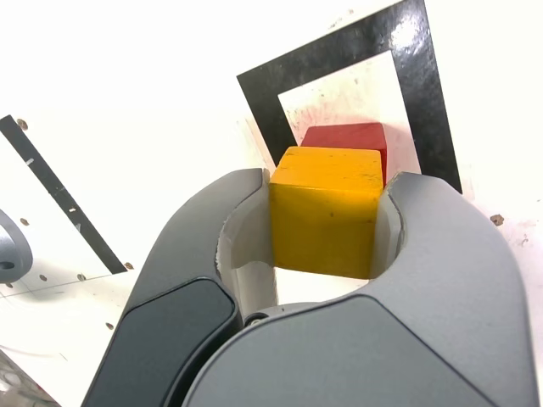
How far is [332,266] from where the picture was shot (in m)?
0.12

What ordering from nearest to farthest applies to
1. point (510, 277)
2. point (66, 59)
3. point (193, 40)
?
point (510, 277) < point (193, 40) < point (66, 59)

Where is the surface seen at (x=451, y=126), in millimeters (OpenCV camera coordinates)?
(96, -40, 172)

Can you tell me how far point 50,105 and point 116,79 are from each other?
0.06 meters

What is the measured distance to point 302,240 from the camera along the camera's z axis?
4.49 inches

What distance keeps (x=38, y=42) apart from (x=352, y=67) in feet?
0.63

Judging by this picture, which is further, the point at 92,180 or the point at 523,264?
the point at 92,180

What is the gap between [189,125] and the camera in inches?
8.17

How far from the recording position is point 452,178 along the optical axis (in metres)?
0.18

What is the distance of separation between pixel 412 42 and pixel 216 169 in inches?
5.20

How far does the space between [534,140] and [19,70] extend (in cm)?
30.8

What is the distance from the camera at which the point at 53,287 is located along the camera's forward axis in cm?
33.6

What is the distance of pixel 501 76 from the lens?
0.16 meters

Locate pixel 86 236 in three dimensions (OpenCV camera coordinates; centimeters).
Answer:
(-15.7, 2.9, 28.4)

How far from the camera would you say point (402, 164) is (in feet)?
0.62

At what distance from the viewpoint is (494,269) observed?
0.211 feet

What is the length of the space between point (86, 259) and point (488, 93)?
12.80 inches

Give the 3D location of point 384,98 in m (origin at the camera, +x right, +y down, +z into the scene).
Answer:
(0.061, -0.055, 0.173)

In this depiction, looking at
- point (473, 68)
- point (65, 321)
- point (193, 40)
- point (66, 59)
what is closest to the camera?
point (473, 68)

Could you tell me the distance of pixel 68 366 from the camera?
1.379ft

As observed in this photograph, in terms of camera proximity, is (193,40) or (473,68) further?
(193,40)

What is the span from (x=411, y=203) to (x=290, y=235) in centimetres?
4.3
